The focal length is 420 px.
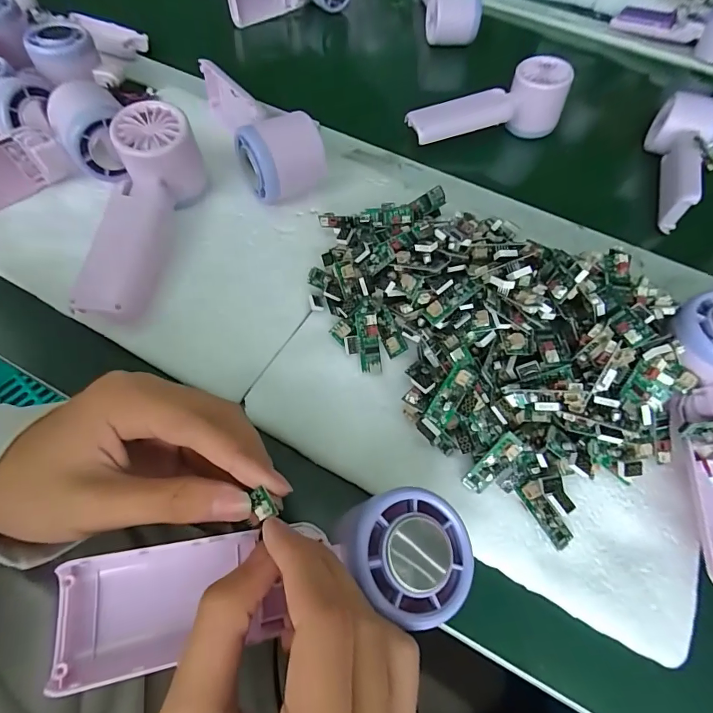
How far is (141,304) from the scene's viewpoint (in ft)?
0.973

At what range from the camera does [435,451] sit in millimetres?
252

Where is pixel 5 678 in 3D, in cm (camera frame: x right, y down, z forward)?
(-19.9, 18.3, 23.8)

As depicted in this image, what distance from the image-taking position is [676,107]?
404mm

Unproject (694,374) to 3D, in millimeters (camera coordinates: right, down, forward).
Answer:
(200, 11, 248)

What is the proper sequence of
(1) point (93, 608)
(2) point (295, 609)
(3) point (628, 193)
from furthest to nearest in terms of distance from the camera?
(3) point (628, 193) → (1) point (93, 608) → (2) point (295, 609)

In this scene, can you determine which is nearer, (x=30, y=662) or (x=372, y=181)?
(x=30, y=662)

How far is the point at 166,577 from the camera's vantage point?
178 millimetres

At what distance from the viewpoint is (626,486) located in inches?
9.72

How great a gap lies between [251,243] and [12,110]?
20.0 centimetres

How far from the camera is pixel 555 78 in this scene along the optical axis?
15.72 inches

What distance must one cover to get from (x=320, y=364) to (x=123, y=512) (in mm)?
138

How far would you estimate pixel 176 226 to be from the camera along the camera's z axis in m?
0.322

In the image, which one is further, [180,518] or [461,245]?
[461,245]

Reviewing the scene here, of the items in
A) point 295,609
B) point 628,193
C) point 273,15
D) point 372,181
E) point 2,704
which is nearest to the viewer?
point 295,609

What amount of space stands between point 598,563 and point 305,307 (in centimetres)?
23.2

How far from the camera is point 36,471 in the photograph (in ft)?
0.585

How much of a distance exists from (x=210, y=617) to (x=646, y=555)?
0.226 meters

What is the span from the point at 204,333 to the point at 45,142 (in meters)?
0.190

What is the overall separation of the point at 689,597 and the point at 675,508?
0.151 feet

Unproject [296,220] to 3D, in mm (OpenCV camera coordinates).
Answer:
(-48, -110, 340)

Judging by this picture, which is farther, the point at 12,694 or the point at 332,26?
the point at 332,26

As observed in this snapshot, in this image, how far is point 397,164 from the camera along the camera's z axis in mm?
390
